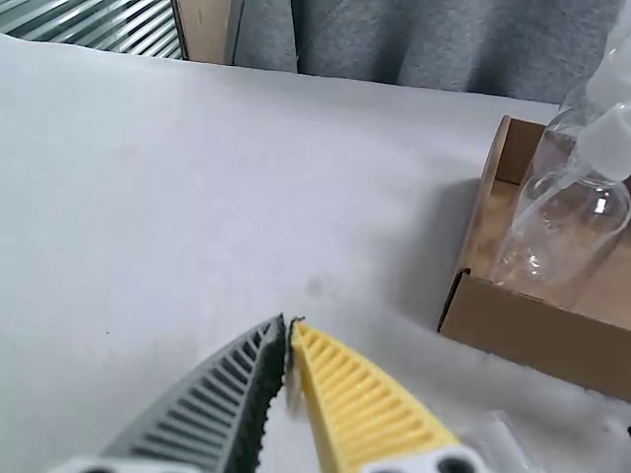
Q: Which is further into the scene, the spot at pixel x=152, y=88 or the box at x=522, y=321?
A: the spot at pixel x=152, y=88
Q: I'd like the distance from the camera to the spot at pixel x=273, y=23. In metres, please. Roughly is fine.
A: around 0.44 metres
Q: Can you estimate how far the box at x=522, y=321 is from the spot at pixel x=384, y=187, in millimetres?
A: around 155 millimetres
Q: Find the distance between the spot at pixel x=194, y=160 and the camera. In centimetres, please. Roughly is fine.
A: around 35 centimetres
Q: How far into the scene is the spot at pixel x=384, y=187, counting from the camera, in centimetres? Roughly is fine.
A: around 34 centimetres
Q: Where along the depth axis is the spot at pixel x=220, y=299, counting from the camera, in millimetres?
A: around 254 millimetres
